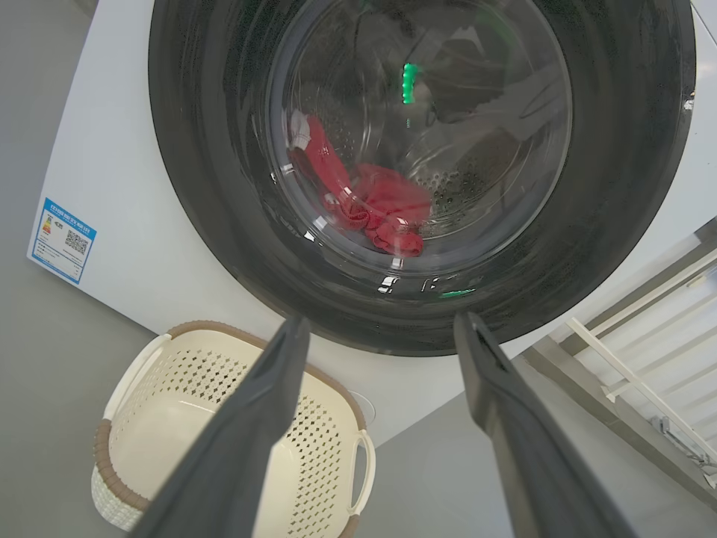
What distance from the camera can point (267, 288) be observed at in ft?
1.324

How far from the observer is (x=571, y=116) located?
29.6 cm

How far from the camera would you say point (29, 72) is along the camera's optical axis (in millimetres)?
719

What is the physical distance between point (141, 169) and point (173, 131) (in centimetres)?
8.3

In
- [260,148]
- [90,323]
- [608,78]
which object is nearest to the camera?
[608,78]

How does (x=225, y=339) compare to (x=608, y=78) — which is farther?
(x=225, y=339)

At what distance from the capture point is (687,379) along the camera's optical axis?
1.301 metres

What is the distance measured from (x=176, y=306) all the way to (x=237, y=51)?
1.052 feet

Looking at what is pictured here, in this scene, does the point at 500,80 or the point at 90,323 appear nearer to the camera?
the point at 500,80

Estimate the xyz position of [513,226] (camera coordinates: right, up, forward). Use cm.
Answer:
(15.8, 4.3, 36.0)

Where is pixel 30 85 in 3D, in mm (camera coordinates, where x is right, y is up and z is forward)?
(-616, 345, 699)

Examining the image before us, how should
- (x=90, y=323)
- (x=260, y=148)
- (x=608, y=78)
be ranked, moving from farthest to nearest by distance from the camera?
(x=90, y=323)
(x=260, y=148)
(x=608, y=78)

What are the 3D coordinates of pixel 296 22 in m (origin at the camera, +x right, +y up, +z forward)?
(-0.053, 0.210, 0.308)

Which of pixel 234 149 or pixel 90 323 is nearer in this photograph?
pixel 234 149

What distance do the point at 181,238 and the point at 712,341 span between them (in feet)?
5.653

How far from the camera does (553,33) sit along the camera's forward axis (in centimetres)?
26.7

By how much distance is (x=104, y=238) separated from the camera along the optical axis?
446 mm

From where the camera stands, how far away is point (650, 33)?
23.8 cm

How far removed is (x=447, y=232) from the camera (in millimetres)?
426

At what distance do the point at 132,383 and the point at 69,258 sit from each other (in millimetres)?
204

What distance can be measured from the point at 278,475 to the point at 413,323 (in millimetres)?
300

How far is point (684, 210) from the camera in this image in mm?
329

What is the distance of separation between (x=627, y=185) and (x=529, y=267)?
0.113m
